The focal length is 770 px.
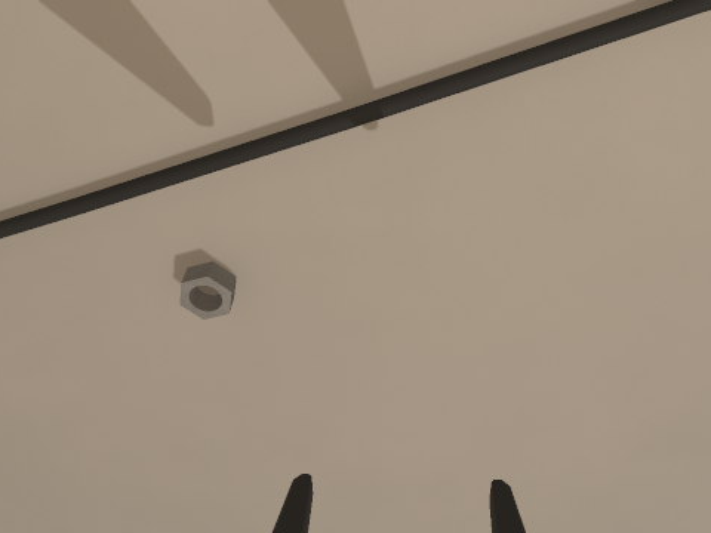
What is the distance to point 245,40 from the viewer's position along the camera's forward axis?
16.5 cm

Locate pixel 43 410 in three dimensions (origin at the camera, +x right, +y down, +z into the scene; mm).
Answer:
(-95, 44, 241)

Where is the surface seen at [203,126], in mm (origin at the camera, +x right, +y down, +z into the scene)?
(-35, -32, 178)

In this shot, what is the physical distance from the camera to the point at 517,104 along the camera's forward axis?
0.169 m

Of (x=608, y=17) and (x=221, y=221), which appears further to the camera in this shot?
(x=221, y=221)

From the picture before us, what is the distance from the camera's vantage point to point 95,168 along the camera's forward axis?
187 millimetres

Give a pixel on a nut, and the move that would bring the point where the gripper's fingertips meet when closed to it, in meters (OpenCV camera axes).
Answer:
[206,301], offset (-0.048, -0.031, 0.065)

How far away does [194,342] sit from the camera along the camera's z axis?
0.720 ft

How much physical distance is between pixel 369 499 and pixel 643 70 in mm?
163

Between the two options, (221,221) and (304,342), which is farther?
(304,342)

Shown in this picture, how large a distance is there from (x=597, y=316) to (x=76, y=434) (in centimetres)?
16.3

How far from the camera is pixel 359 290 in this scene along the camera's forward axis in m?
0.204

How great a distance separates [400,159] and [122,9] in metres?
0.068

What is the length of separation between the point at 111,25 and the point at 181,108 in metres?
0.022

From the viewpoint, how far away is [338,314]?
8.25 inches

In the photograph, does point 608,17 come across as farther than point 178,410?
No

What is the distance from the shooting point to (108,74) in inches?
6.79

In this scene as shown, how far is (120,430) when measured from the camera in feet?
0.800
